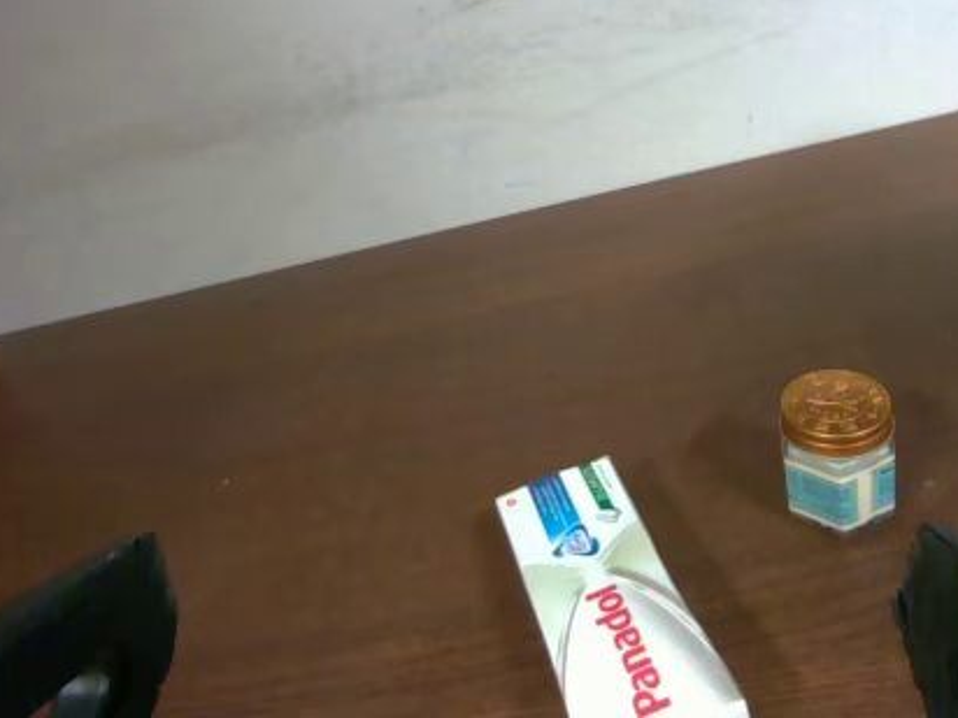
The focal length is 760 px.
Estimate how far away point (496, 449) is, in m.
0.385
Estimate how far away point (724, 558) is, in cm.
29.5
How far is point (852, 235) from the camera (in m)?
0.477
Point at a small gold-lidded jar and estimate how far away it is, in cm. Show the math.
Pixel: (833, 403)
Edge pixels: (838, 370), (838, 530)
Apparent size = 530 - 370 = 160 px
True size ~ 6.1 cm
Depth = focal length * true size / apparent size = 760 * 6.1 / 160 = 29.0 cm
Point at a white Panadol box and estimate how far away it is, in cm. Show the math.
Pixel: (638, 663)
Edge pixels: (544, 641), (674, 583)
Apparent size = sqrt((674 - 544)**2 + (641 - 583)**2) = 142 px
True size ~ 4.8 cm
Depth = focal length * true size / apparent size = 760 * 4.8 / 142 = 25.7 cm
